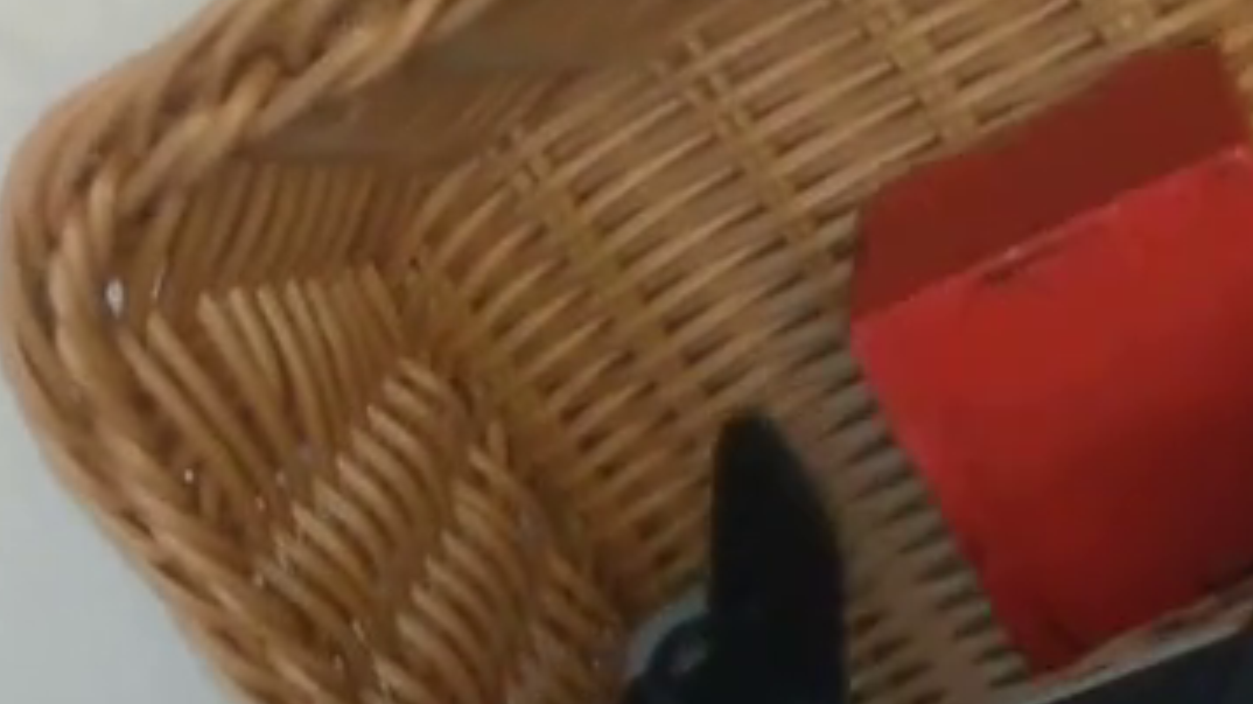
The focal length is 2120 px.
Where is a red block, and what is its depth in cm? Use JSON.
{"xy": [1104, 348], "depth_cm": 23.8}
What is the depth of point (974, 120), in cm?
28.0
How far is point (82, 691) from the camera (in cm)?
35.3
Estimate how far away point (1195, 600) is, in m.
0.25
